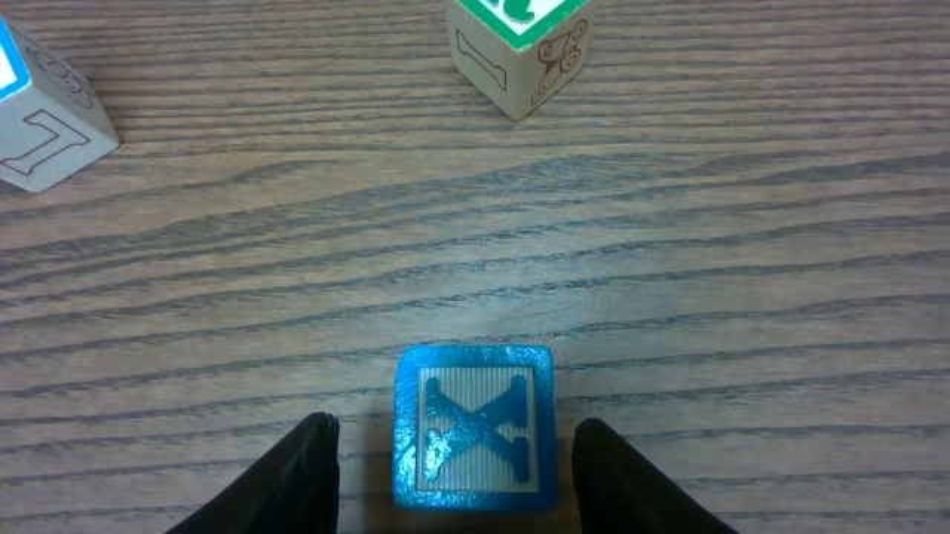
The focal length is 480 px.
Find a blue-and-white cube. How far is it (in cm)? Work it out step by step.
Location: (472, 427)
Endpoints: (394, 428), (554, 428)
Span in pixels = 554 - 394 = 160 px
True span ≈ 3.0 cm
Depth = focal length * true span / span in pixels = 480 * 3.0 / 160 = 9.0 cm
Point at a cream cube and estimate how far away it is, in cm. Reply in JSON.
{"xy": [520, 39], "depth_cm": 11.4}
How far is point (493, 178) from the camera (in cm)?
13.7
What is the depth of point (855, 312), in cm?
12.1
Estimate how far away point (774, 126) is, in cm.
13.6
